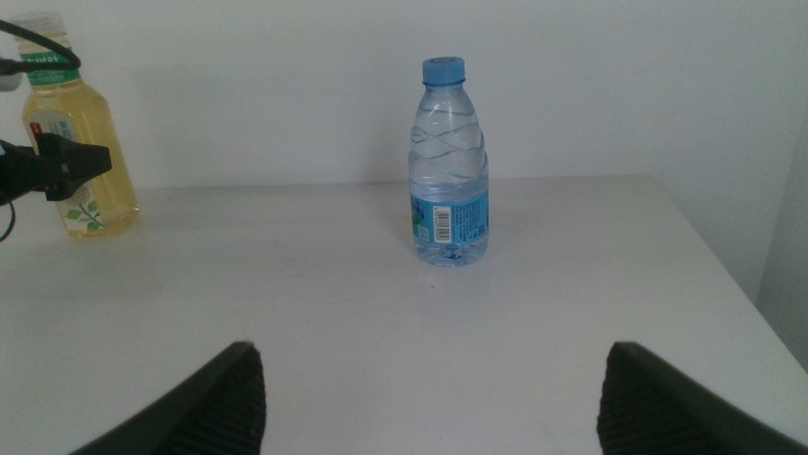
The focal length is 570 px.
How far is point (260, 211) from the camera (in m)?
0.61
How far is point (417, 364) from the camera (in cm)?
38.2
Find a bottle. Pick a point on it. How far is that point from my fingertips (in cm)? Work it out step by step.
Where the fingertips would meet: at (435, 380), depth ≈ 11.9 cm
Bottle: at (447, 143), depth ≈ 44.5 cm
Forward = object depth - fingertip depth = 44.5 - 11.9 = 32.6 cm
Right of the fingertips ≈ 2.8 cm
Down from the fingertips ≈ -9.7 cm
Straight-line distance = √(forward² + right² + down²) = √(32.6² + 2.8² + (-9.7)²) = 34.1 cm
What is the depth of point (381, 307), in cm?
44.3
